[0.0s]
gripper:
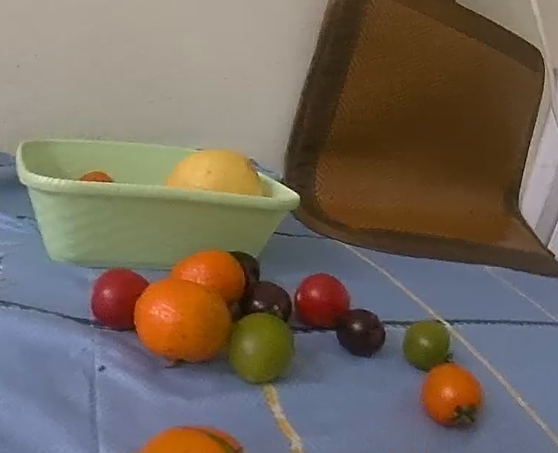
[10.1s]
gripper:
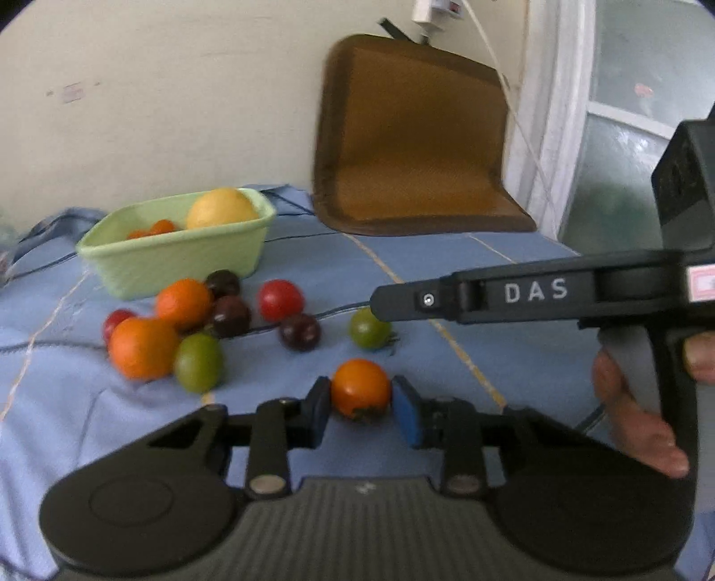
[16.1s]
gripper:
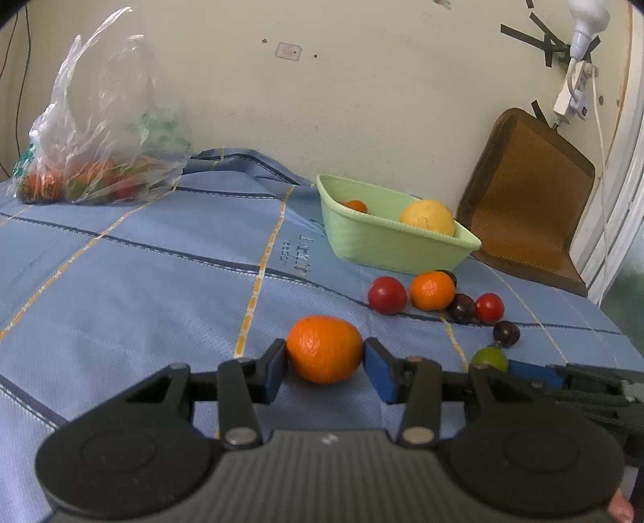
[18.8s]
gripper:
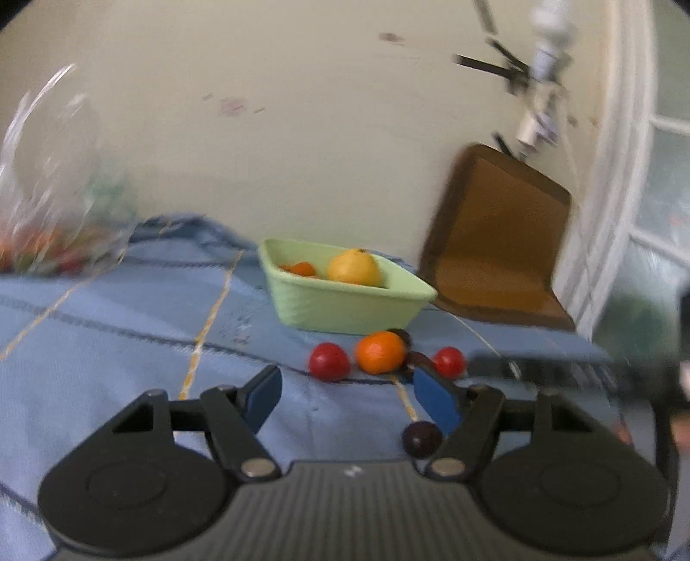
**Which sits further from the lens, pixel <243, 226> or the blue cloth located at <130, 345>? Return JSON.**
{"answer": "pixel <243, 226>"}

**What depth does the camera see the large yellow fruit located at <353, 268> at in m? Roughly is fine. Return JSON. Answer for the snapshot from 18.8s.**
{"answer_m": 0.37}

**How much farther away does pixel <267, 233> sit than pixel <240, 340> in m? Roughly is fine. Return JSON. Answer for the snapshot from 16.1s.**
{"answer_m": 0.12}

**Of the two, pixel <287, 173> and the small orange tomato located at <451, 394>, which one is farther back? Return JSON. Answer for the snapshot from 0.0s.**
{"answer": "pixel <287, 173>"}

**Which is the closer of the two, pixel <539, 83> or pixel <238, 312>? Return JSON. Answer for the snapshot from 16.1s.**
{"answer": "pixel <238, 312>"}

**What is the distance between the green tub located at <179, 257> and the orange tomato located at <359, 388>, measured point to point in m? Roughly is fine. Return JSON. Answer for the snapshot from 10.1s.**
{"answer_m": 0.17}

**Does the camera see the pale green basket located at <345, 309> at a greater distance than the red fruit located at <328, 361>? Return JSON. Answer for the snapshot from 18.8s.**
{"answer": true}

